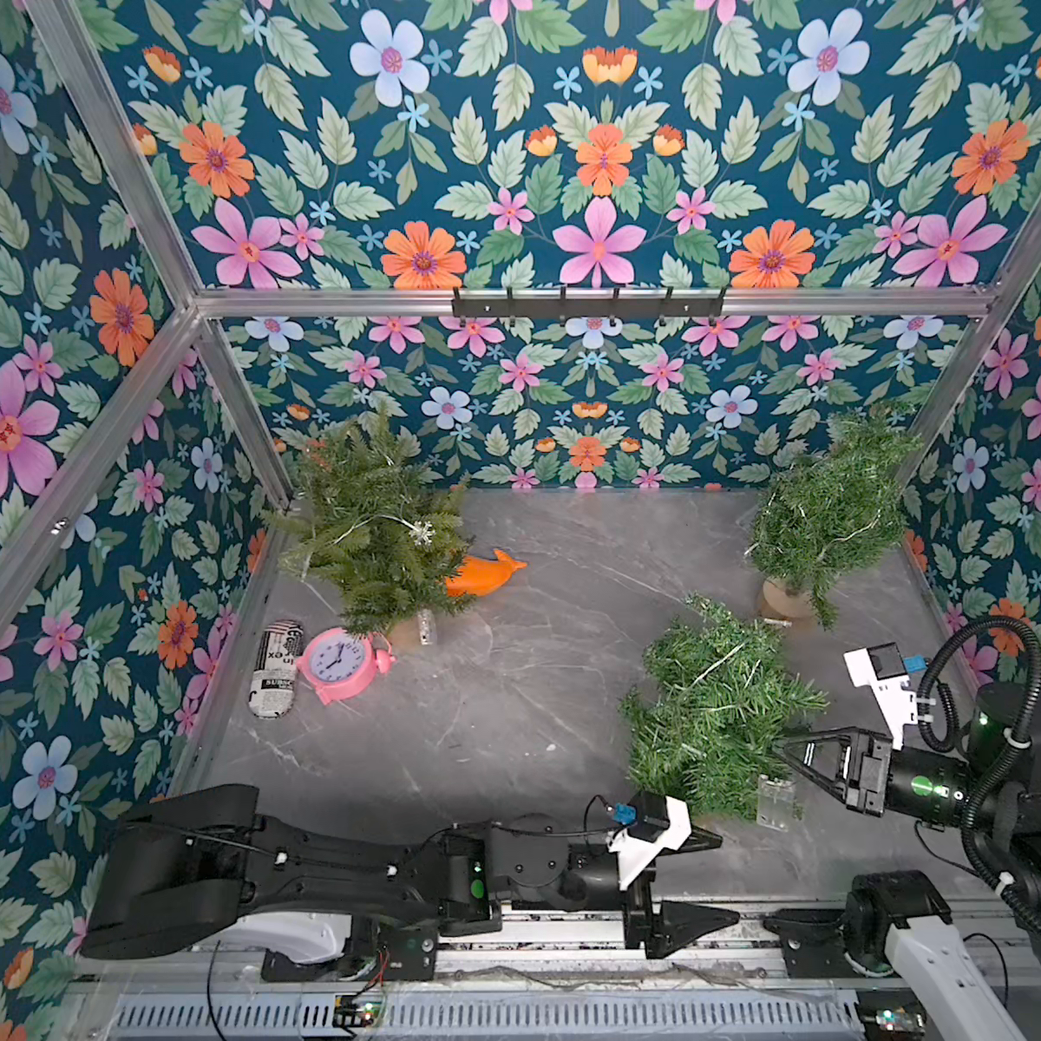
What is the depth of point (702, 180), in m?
0.833
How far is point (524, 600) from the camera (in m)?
1.077
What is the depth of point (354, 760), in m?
0.907
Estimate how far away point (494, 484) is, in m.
1.252
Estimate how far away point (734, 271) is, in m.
0.933
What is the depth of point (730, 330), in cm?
100.7
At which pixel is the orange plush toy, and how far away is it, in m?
(477, 575), 1.060 m
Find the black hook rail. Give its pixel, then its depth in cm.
(461, 307), 93.4 cm
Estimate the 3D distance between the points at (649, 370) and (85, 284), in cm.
78.5
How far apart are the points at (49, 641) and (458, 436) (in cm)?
67.7
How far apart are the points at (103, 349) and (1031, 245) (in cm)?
123.5
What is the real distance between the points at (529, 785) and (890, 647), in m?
0.516
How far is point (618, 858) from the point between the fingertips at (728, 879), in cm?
11.1
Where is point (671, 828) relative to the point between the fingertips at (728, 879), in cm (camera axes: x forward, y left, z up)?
-7.0, 6.6, 7.8
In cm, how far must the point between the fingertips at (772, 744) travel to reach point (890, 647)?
14.0
